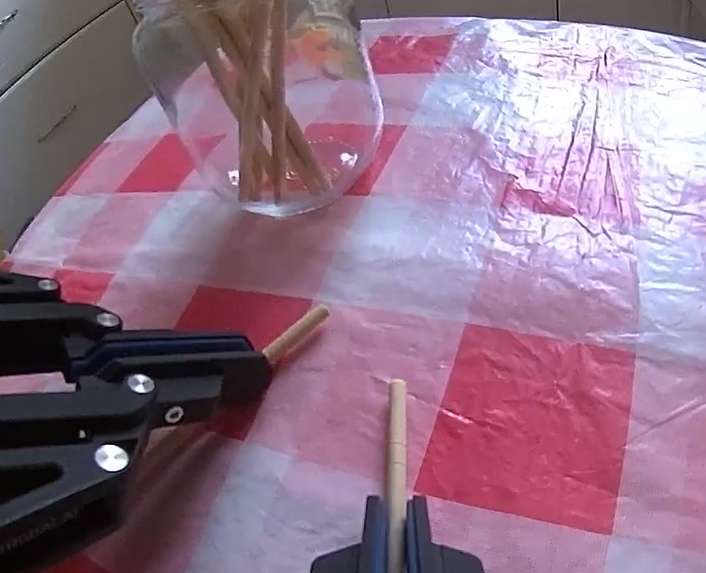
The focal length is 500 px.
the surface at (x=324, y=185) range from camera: 8 in
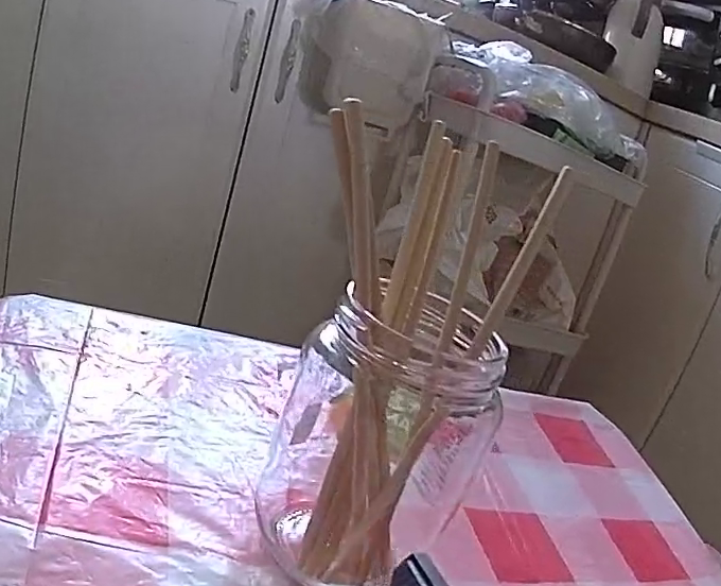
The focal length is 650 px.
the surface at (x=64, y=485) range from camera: 10 in
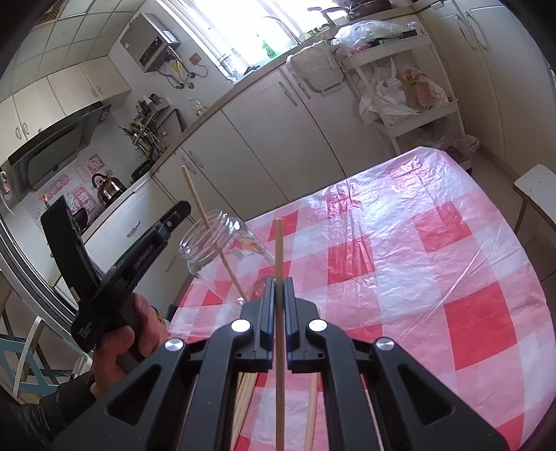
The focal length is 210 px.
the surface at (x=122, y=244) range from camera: 40 in
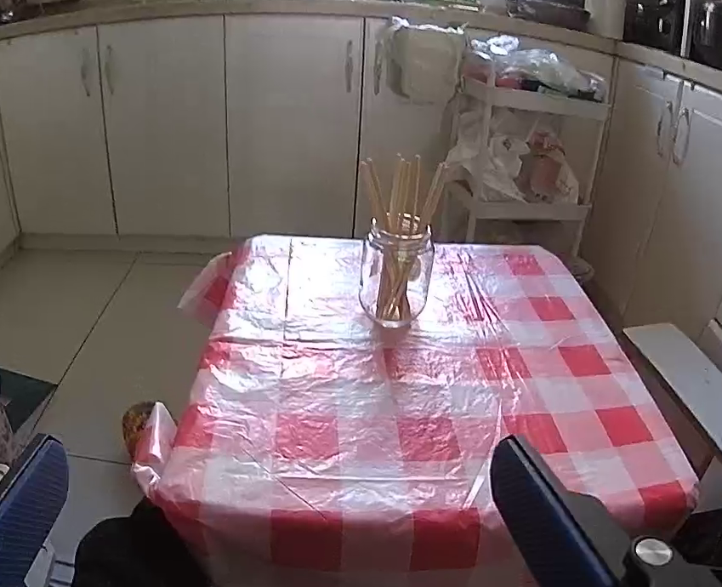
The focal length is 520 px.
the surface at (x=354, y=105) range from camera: 54 in
